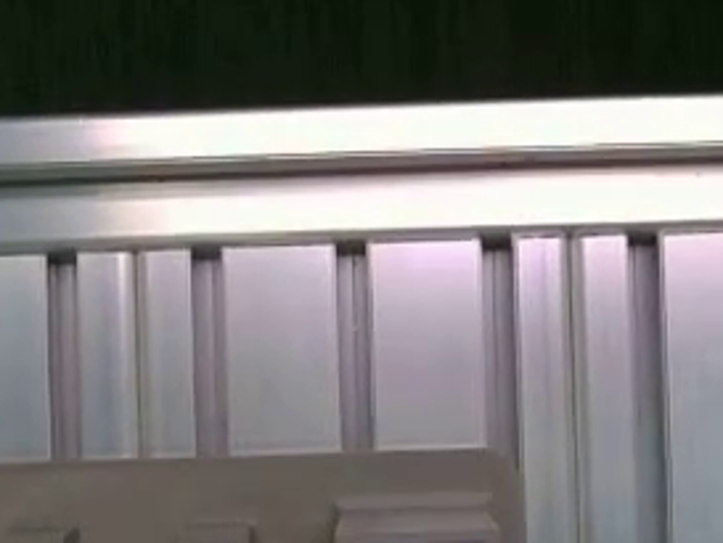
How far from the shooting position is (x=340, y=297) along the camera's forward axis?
287 millimetres

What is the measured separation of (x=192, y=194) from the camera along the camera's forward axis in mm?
289

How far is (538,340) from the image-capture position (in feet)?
0.933

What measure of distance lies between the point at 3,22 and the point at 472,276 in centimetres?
95.1

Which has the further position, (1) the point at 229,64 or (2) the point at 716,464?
(1) the point at 229,64

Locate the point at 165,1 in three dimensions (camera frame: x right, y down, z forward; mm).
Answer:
(-201, -277, 1106)

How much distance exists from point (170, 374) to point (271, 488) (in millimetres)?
42

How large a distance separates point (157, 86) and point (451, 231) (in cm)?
86.0

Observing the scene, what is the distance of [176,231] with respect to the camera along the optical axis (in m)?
0.288

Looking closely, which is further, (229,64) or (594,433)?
(229,64)

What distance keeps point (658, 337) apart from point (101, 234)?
155mm

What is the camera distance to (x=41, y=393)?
286mm

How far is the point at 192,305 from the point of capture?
0.288 metres

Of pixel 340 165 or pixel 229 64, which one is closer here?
pixel 340 165

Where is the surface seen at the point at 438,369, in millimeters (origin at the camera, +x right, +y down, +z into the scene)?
(21, 27, 284)

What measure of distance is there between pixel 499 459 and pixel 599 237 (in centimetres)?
6.7

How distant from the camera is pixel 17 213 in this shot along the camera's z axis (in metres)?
0.290

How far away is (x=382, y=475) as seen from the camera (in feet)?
0.901

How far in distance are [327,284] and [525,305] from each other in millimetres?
54

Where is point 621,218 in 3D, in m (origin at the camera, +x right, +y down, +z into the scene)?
(0.071, -0.014, 0.285)

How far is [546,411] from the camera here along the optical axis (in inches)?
11.13
